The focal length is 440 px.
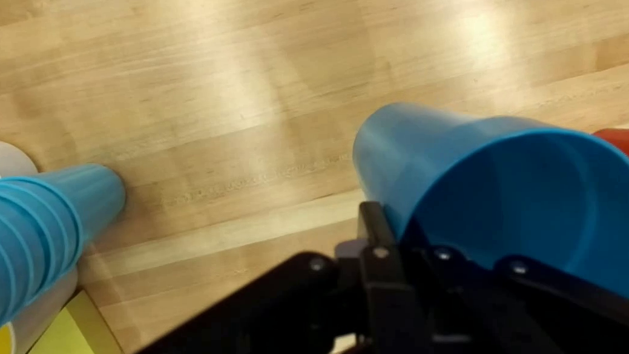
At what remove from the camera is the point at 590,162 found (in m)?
0.17

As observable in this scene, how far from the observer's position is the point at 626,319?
3.90 inches

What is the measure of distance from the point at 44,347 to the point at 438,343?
41.0 centimetres

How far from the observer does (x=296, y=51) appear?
1.260 feet

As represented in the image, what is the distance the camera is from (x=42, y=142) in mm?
390

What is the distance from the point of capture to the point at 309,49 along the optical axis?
0.38m

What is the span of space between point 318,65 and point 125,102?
171 millimetres

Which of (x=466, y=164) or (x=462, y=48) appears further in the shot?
(x=462, y=48)

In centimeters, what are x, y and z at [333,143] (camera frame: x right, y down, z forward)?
(1.7, -3.0, 39.9)

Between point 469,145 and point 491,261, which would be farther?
point 491,261

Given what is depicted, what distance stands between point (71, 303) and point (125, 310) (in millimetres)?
50

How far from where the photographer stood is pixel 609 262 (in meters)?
0.16

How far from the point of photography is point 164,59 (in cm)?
38.1

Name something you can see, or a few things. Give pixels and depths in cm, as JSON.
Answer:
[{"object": "soil pot", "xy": [11, 154], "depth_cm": 37.3}]

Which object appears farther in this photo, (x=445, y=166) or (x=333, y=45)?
(x=333, y=45)

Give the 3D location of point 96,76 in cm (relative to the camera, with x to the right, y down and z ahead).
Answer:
(-18.7, -8.6, 38.1)

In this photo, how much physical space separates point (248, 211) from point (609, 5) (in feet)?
1.19

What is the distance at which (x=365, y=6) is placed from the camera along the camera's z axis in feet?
1.25
